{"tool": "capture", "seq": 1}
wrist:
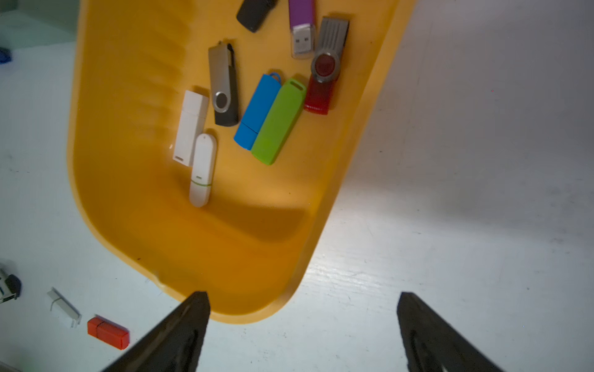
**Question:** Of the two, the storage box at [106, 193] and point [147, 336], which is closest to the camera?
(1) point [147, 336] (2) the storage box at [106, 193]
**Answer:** (1)

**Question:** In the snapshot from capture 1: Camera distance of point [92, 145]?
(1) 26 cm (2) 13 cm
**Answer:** (2)

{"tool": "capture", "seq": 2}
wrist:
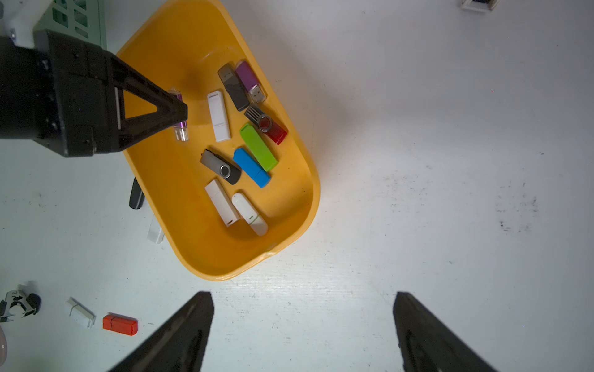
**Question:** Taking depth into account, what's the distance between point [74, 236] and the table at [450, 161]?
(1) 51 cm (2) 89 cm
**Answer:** (1)

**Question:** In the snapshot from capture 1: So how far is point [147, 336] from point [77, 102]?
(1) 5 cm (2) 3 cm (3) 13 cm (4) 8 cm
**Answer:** (3)

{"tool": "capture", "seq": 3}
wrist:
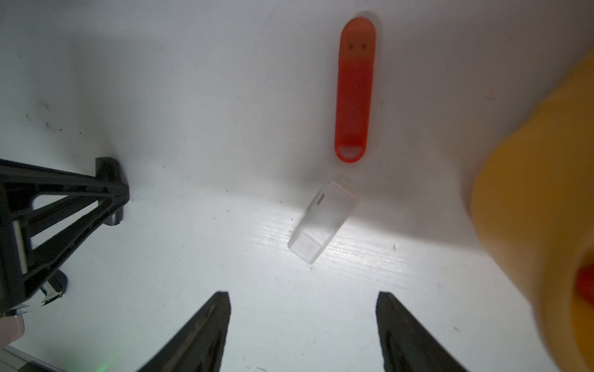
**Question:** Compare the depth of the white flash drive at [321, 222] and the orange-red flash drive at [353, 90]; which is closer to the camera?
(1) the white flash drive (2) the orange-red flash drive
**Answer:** (2)

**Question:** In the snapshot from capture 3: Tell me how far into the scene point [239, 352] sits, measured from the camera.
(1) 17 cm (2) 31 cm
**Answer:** (1)

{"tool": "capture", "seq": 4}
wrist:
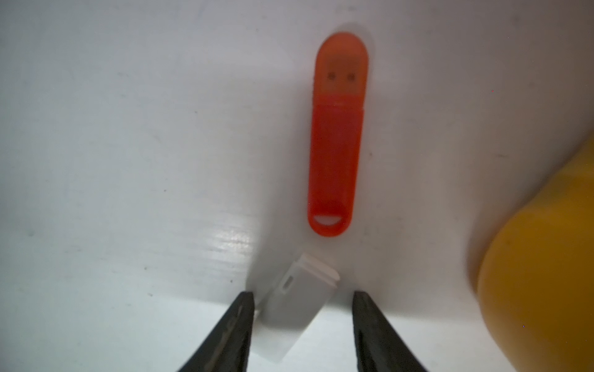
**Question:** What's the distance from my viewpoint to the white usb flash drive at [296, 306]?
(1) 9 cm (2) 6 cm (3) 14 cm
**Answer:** (1)

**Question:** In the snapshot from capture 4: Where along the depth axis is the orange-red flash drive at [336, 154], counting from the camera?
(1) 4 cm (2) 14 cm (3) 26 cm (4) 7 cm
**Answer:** (4)

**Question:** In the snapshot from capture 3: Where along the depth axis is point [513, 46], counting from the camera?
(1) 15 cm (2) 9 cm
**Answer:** (2)

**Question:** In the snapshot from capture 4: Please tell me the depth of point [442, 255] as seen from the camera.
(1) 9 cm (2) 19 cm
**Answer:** (1)

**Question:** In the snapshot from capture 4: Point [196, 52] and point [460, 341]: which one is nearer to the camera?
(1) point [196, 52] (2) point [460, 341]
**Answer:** (1)

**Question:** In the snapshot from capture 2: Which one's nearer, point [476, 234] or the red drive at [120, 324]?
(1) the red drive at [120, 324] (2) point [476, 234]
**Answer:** (2)

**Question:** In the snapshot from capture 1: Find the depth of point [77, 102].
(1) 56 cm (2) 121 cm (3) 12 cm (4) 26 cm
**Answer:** (3)

